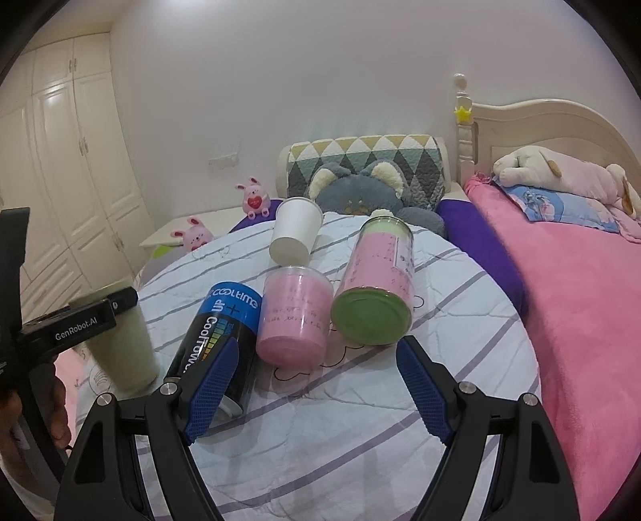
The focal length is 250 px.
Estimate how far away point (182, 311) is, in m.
0.292
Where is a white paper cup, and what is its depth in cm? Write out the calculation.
Location: (295, 234)
Opposite edges: (273, 228), (316, 236)
Apparent span = √((316 − 273)² + (236 − 228)²) = 44 px
Real span ≈ 5.9 cm
Depth = focal length × real span / apparent span = 250 × 5.9 / 44 = 33.5 cm
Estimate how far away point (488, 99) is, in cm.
69.0
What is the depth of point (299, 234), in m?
0.309
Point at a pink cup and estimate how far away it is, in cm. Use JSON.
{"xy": [295, 321], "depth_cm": 17.9}
